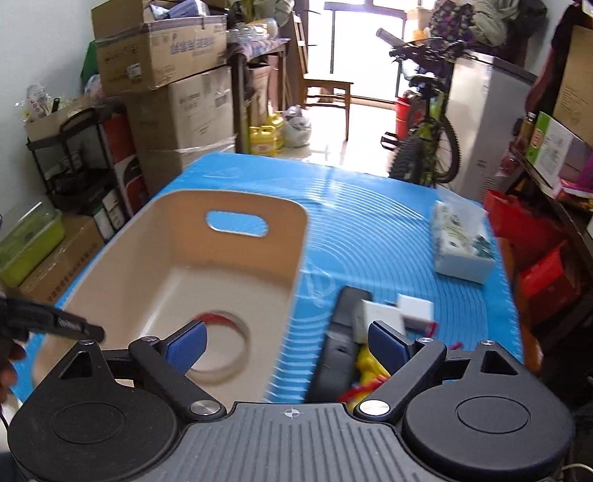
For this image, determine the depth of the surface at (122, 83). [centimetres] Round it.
That's 72 centimetres.

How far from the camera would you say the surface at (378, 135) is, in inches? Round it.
It's about 82 inches away.

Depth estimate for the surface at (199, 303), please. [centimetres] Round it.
About 35 centimetres from the camera.

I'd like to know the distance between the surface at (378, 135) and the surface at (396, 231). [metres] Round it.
Around 1.87 metres, point to point.

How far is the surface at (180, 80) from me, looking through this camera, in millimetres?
Approximately 820 millimetres.

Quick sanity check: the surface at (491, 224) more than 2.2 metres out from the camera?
no

